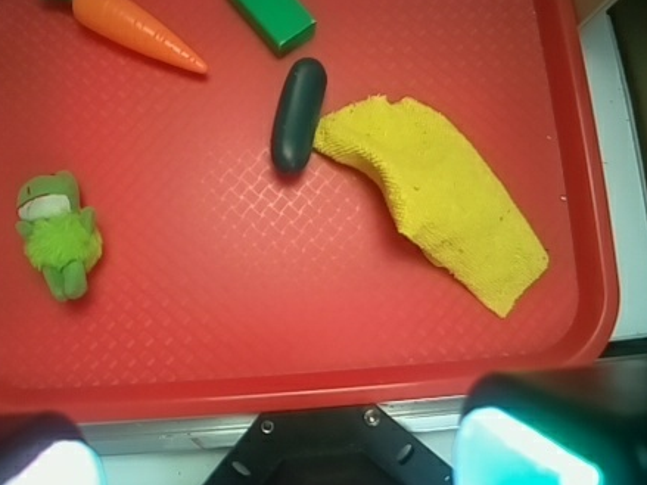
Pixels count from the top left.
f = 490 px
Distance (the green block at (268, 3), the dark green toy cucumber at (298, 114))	0.08 m
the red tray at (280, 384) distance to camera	0.27 m
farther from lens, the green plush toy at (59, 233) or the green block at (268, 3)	the green block
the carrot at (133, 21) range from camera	0.29 m
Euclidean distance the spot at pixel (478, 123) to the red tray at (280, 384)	0.20 m
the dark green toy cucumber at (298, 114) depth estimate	0.28 m
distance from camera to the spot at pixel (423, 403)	0.28 m
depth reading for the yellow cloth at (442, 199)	0.27 m
